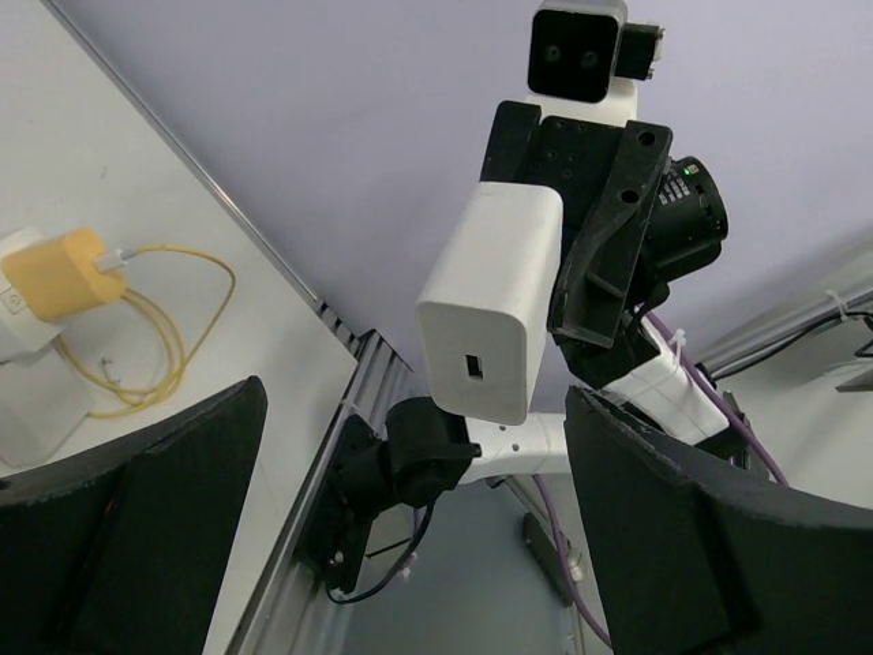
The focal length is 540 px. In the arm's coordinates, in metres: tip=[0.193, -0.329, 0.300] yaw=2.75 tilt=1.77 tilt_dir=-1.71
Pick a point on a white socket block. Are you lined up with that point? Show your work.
White socket block: at (483, 303)
Where the gripper would land, going straight down: (413, 394)
Error right in the image ~ -0.009 m, ignoring height (the point only appears right of the landing spot because of the viewpoint)
Error up in the image ~ 0.005 m
Image right, in the arm's axes = (cos(yaw), sin(yaw)) = (cos(2.75), sin(2.75)) = (-0.924, 0.382)
Image up, in the arm's axes = (-sin(yaw), cos(yaw)) = (-0.382, -0.924)
Move = error right * image right + error up * image up = -0.009 * (-0.924, 0.382) + 0.005 * (-0.382, -0.924) = (0.006, -0.008) m
New position = tip + move = (0.193, -0.329) + (0.006, -0.008) = (0.199, -0.337) m
Length of the move = sqrt(0.006**2 + (-0.008)**2) = 0.010 m
Lined up (within 0.02 m)? 0.010 < 0.02, so yes
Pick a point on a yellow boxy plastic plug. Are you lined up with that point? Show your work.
Yellow boxy plastic plug: at (56, 276)
Where the gripper would land, going straight down: (413, 394)
Error right in the image ~ -0.101 m
Error up in the image ~ 0.142 m
Image right, in the arm's axes = (cos(yaw), sin(yaw)) = (cos(2.75), sin(2.75)) = (-0.924, 0.382)
Image up, in the arm's axes = (-sin(yaw), cos(yaw)) = (-0.382, -0.924)
Move = error right * image right + error up * image up = -0.101 * (-0.924, 0.382) + 0.142 * (-0.382, -0.924) = (0.039, -0.170) m
New position = tip + move = (0.193, -0.329) + (0.039, -0.170) = (0.232, -0.499) m
Length of the move = sqrt(0.039**2 + (-0.170)**2) = 0.174 m
Lined up (within 0.02 m)? 0.174 >= 0.02, so no
